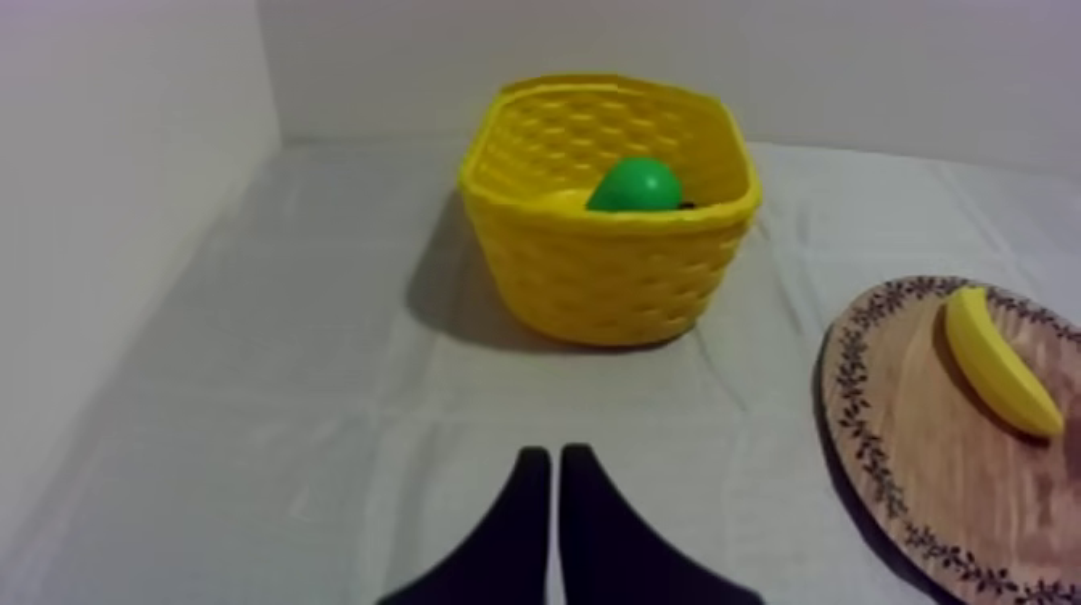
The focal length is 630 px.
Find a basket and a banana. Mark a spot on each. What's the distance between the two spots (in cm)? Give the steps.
Basket: pixel (612, 264), depth ≈ 35.8 cm
Banana: pixel (1001, 361), depth ≈ 33.5 cm
Offset across the image ≈ 27.8 cm
Depth offset = 35.8 - 33.5 = 2.3 cm
Straight-line distance = sqrt(offset across the image^2 + depth offset^2) = sqrt(27.8^2 + 2.3^2) = 27.9 cm
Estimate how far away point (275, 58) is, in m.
0.643
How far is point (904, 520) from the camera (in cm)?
28.2
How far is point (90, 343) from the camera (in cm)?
37.7
